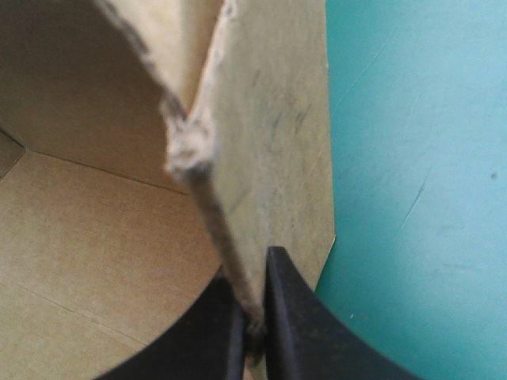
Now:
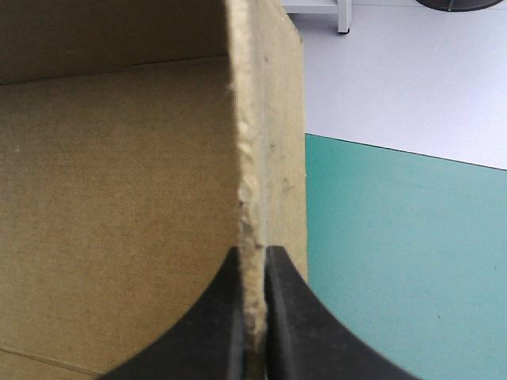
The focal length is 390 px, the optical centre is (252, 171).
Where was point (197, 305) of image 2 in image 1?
on the gripper
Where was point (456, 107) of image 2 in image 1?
out of view
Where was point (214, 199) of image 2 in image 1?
out of view
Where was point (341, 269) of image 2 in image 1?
out of view
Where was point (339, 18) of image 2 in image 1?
out of view
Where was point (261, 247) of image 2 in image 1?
moved
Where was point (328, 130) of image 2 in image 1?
out of view
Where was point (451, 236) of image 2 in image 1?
out of view
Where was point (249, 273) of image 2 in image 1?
moved
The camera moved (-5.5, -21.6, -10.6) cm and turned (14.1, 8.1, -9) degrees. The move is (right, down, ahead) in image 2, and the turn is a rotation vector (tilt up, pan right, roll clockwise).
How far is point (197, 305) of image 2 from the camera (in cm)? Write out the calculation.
Same point in image 1: it moves with the camera, so can't triangulate
Estimated depth ≈ 8.4 cm
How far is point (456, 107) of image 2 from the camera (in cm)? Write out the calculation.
Same point in image 1: out of view, so can't triangulate
Estimated depth ≈ 177.2 cm
